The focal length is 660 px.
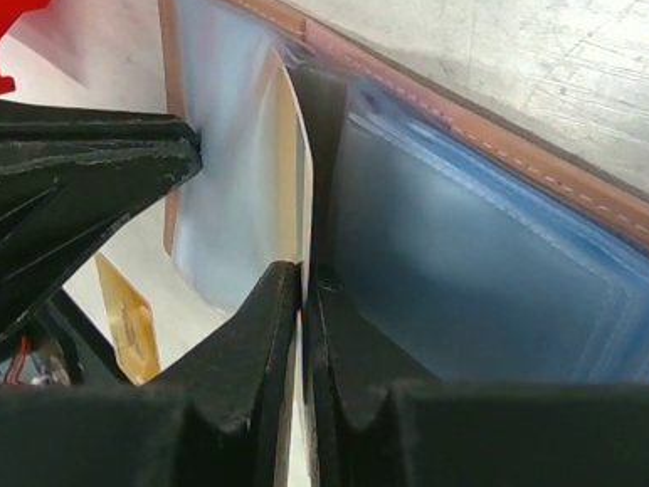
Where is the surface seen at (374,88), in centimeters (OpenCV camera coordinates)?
(1.0, -3.1, 12.8)

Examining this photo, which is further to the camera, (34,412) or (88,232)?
(88,232)

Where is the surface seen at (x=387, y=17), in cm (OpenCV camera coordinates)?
(1.2, -4.2, 12.0)

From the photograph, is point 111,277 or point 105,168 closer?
point 105,168

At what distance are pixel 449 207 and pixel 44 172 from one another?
0.10m

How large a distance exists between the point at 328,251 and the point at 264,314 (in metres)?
0.05

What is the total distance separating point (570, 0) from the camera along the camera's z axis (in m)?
0.09

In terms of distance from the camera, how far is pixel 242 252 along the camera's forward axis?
0.647 feet

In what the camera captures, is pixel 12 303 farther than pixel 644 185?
Yes

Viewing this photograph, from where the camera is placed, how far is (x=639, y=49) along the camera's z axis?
89mm

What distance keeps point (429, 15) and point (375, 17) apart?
0.044 ft

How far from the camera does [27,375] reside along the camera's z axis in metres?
0.51

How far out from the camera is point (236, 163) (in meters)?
0.18

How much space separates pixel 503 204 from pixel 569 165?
0.50 inches

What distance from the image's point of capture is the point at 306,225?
0.15 m

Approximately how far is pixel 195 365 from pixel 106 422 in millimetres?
56

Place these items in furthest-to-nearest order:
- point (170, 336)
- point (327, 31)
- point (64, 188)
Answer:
1. point (170, 336)
2. point (64, 188)
3. point (327, 31)

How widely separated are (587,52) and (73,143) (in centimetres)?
12.2

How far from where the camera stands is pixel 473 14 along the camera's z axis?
0.349ft

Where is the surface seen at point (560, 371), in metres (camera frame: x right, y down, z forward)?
(0.041, 0.022, 0.117)

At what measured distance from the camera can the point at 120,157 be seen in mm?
167

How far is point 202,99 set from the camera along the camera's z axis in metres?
0.18

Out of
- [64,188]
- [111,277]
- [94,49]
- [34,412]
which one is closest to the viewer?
[34,412]
